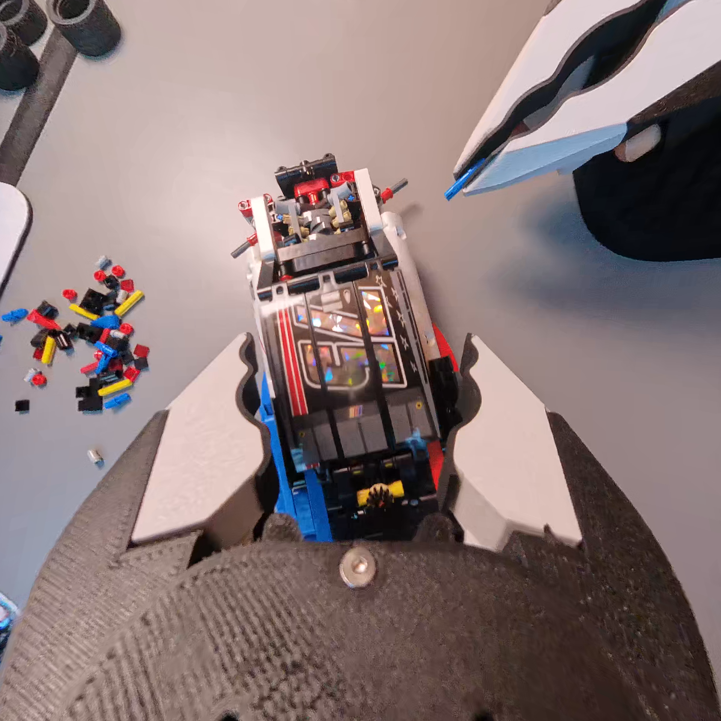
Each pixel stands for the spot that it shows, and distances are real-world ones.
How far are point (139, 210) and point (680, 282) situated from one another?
0.39 meters

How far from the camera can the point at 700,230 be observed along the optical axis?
0.19 m

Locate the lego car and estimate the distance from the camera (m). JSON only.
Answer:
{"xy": [339, 331], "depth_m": 0.142}

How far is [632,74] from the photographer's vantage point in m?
0.12

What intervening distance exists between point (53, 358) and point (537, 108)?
34.4 cm

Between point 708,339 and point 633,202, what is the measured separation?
102 millimetres

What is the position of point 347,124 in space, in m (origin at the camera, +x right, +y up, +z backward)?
(-0.010, 0.183, -0.234)

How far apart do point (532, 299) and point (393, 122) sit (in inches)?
6.72

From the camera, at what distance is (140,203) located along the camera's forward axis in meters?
0.24

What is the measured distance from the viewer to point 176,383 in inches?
8.54

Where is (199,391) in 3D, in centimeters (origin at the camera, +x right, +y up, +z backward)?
(-5.0, -1.0, -9.4)

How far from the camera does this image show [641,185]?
19.4cm

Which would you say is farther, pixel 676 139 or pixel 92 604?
pixel 676 139

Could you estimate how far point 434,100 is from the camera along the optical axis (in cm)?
23.2

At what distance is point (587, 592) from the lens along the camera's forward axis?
0.166 ft

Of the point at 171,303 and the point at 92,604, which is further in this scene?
the point at 171,303

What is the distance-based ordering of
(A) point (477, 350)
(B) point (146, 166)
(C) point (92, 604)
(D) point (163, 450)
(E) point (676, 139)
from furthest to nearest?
(B) point (146, 166)
(E) point (676, 139)
(A) point (477, 350)
(D) point (163, 450)
(C) point (92, 604)

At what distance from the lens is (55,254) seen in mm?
235

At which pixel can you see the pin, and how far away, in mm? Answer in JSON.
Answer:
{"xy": [454, 189], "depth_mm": 159}
